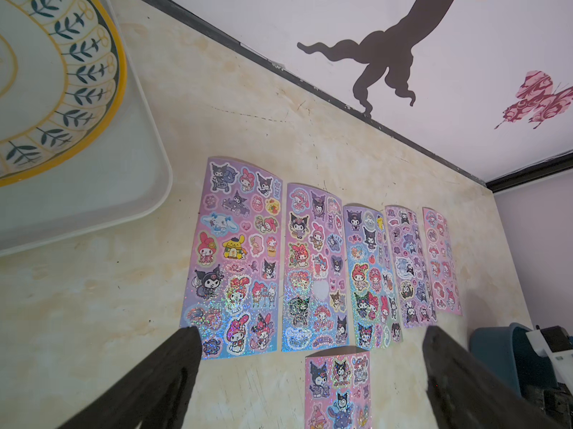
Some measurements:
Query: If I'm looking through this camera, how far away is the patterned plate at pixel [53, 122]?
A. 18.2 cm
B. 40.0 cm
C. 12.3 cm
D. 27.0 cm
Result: A
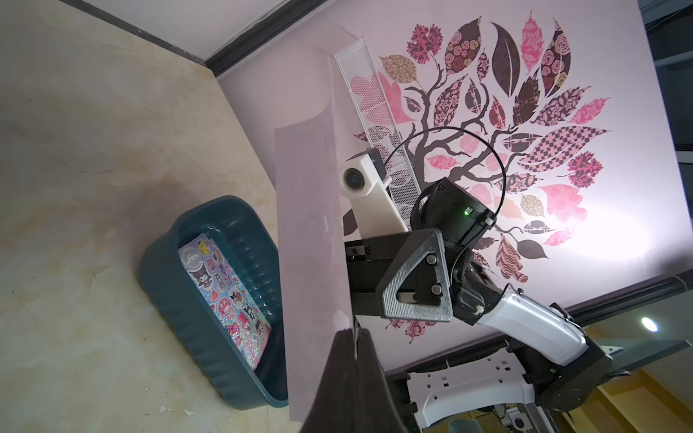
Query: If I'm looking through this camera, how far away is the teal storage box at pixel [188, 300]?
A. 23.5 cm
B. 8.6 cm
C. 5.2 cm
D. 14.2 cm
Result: A
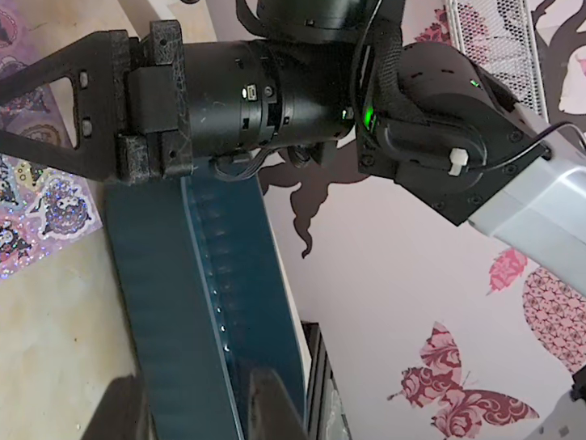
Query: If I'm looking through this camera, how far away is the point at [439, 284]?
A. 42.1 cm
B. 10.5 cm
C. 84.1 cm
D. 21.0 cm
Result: C
